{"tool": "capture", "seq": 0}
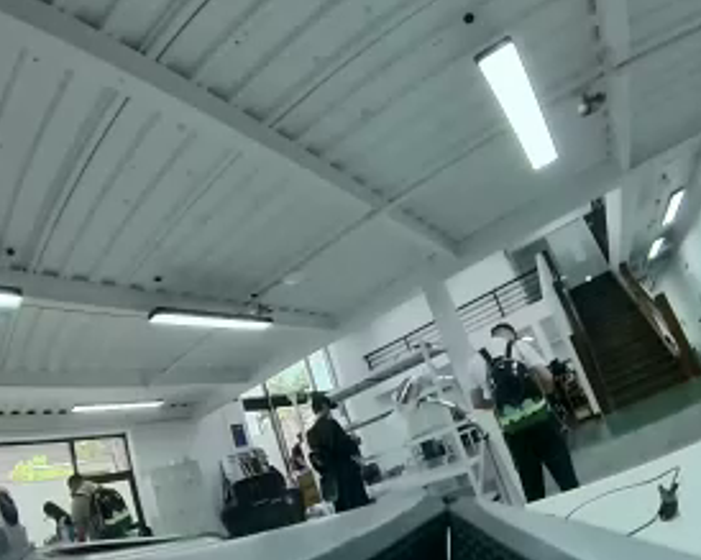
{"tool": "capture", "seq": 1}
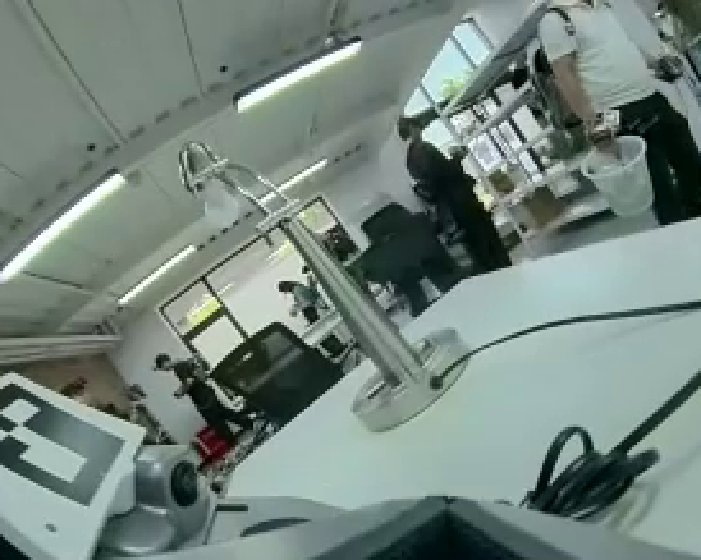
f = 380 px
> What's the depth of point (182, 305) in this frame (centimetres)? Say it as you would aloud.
five hundred nine centimetres
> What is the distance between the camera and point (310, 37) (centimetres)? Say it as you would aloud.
three hundred twenty-three centimetres
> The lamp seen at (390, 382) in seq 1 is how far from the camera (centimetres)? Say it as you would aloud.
forty-one centimetres
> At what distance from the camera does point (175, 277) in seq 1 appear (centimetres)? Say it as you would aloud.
five hundred eleven centimetres
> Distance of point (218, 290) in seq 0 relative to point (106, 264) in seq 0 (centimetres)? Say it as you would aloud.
one hundred seven centimetres
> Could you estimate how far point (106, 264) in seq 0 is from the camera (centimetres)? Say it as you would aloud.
two hundred eighty-six centimetres
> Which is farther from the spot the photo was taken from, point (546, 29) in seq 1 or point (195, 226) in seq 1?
point (195, 226) in seq 1
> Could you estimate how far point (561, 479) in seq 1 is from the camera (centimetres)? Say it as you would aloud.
thirteen centimetres
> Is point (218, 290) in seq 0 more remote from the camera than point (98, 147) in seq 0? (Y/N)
Y
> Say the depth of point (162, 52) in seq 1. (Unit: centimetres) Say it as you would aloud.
two hundred forty centimetres
